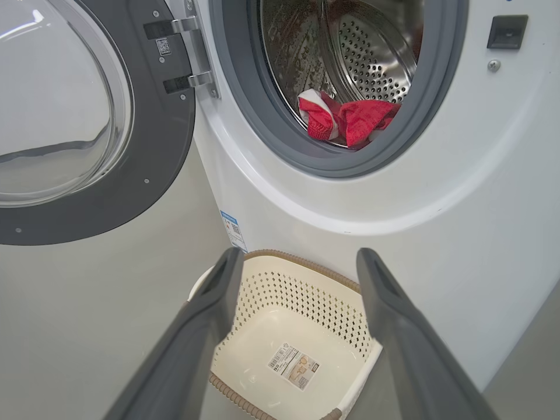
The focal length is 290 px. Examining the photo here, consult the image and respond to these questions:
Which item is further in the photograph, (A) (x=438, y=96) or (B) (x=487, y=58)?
(A) (x=438, y=96)

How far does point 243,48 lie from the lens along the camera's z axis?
1.445 ft

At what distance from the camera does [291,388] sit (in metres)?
0.446

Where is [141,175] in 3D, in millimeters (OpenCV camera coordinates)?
(-225, -55, 476)

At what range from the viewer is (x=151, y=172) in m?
0.484

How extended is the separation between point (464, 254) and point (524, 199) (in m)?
0.081

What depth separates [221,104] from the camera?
49.4 cm

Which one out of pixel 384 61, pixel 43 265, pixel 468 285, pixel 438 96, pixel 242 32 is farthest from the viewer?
pixel 43 265

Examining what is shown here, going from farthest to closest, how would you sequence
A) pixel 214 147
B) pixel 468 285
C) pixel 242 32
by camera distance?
pixel 214 147 > pixel 242 32 > pixel 468 285

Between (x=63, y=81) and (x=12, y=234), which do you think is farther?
(x=12, y=234)

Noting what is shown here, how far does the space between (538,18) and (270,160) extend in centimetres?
34.5

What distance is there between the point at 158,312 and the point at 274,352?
0.288 metres

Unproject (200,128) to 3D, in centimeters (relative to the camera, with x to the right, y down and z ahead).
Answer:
(-14.8, -15.0, 55.1)

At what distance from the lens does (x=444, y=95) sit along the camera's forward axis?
248mm

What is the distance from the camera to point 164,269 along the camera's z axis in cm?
74.7

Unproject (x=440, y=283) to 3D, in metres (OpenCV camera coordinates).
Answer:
(0.186, 0.085, 0.319)

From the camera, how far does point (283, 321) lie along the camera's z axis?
55.7 cm

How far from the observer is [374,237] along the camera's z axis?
357mm

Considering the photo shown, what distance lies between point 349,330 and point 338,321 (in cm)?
2.4

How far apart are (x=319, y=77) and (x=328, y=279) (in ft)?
1.544

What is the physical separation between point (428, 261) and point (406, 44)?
18.19 inches

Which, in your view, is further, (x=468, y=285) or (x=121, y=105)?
(x=121, y=105)

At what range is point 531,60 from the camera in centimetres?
19.3
